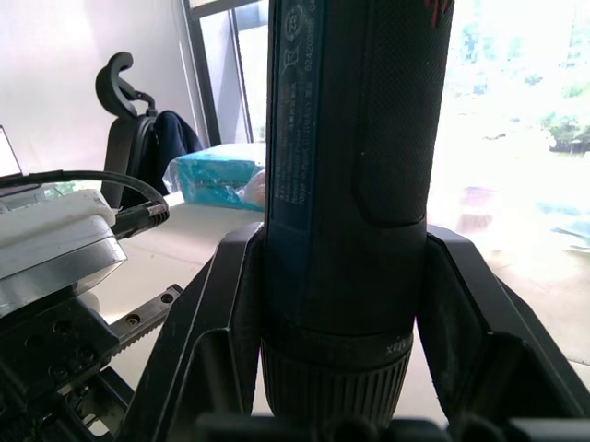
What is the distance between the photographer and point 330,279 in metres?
0.07

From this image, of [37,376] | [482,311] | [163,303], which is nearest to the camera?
[482,311]

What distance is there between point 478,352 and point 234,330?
4.1 cm

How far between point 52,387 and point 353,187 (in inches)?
4.68

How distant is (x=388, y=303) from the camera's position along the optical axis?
0.07m

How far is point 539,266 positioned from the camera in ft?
1.14

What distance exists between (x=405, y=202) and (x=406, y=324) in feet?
0.09

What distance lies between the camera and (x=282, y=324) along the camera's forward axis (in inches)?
3.09

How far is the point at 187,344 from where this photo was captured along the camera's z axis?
0.189ft

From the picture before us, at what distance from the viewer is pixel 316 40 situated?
61mm

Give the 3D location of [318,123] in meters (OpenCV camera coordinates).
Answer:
(0.004, -0.017, 0.064)

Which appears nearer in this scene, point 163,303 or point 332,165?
point 332,165

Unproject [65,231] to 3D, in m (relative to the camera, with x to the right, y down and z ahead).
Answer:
(-0.070, 0.004, 0.110)

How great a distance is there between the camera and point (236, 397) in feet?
0.22

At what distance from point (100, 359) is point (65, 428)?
24 millimetres

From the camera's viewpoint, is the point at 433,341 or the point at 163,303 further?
the point at 163,303

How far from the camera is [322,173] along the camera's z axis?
0.217 feet

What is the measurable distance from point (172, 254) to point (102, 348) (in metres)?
0.36

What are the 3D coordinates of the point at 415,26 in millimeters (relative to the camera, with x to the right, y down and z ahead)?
(20, -32, 59)

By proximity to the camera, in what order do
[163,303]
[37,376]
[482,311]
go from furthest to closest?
[163,303]
[37,376]
[482,311]

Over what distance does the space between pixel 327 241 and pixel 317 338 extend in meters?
0.02

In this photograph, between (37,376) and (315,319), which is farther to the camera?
(37,376)

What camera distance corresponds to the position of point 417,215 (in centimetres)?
7.1
